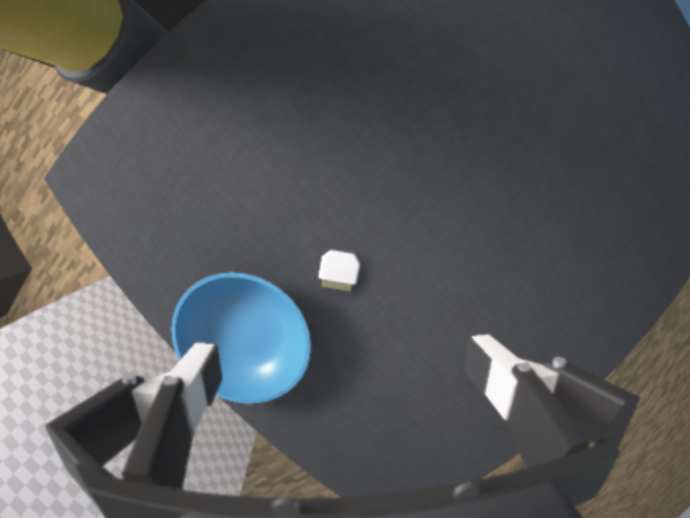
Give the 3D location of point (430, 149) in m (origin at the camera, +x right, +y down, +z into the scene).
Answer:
(0.064, -0.082, 0.251)

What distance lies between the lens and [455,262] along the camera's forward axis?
0.883ft

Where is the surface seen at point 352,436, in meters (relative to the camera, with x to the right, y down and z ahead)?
(0.008, 0.163, 0.298)

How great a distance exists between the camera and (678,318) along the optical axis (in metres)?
1.181

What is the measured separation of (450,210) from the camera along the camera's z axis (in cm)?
26.1

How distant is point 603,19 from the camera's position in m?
0.228

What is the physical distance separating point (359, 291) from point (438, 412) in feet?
0.464

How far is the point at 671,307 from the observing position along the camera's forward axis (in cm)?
116.4

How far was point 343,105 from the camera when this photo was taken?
0.793 feet

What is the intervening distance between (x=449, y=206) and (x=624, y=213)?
193mm

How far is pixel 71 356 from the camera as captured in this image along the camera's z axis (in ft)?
1.624

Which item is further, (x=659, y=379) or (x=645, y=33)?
(x=659, y=379)

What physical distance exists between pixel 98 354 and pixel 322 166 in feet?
2.018

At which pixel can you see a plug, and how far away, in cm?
(338, 270), 25.8 cm

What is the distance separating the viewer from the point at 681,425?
1.364 metres

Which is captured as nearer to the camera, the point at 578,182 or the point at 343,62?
the point at 343,62

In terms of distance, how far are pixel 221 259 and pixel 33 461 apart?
1.461 feet

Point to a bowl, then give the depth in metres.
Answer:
[245,334], 0.269 metres

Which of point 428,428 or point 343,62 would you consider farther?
point 428,428
